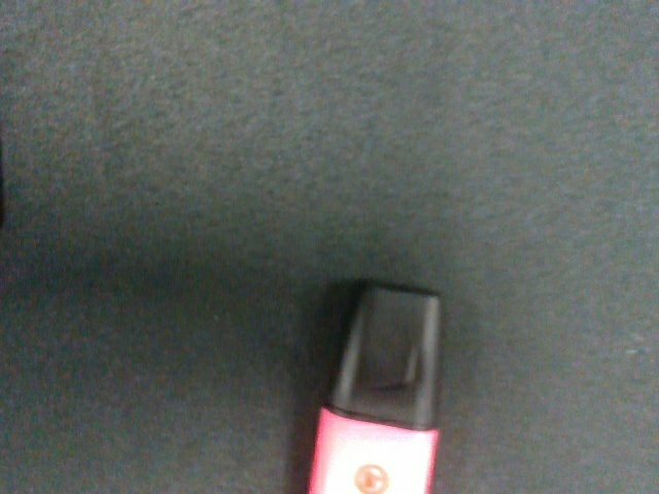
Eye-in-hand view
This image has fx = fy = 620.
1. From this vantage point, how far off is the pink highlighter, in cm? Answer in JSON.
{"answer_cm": 14.0}
